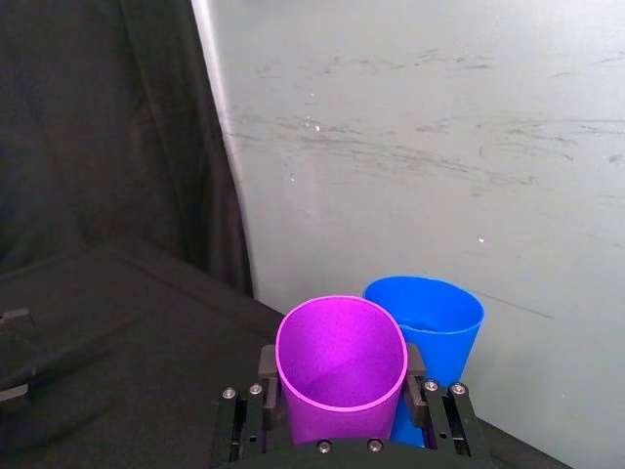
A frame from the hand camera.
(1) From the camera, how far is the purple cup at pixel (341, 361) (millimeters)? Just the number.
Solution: 177
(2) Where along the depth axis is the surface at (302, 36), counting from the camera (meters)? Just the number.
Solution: 0.657
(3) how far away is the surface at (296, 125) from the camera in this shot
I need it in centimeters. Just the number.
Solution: 74.5
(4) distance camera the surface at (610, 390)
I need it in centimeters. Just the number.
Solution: 50.5
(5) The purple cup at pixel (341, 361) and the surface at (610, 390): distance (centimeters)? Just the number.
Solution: 52.5
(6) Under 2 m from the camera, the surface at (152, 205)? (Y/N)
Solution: Y.
